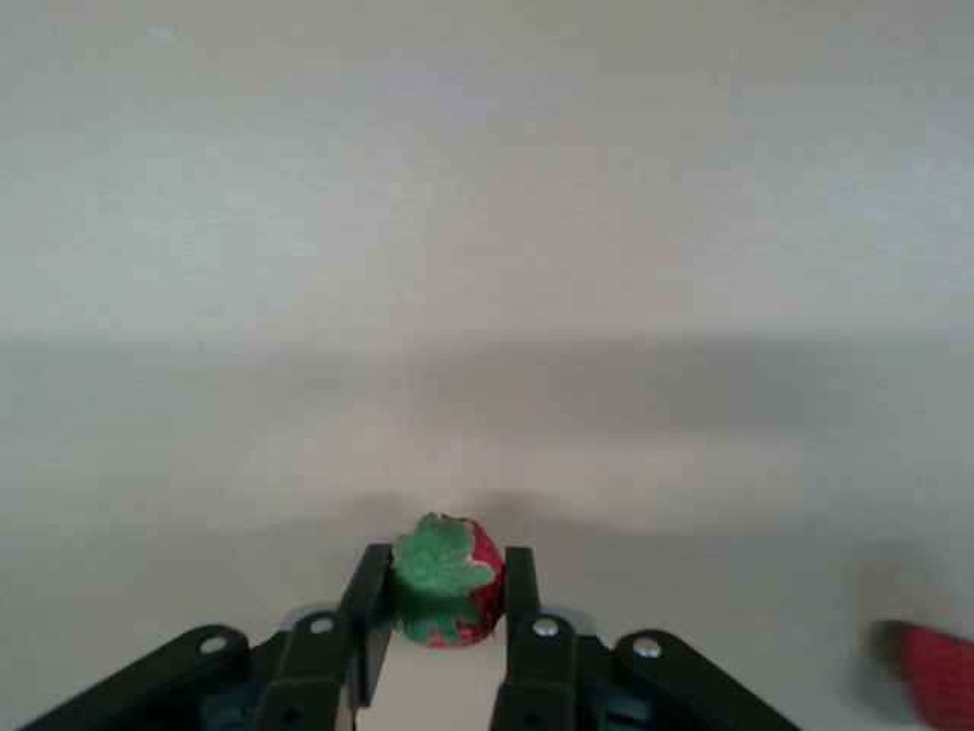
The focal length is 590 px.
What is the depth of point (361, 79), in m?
0.170
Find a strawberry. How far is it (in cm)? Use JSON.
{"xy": [448, 564], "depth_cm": 13.7}
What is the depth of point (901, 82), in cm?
16.7
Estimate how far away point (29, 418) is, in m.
0.184
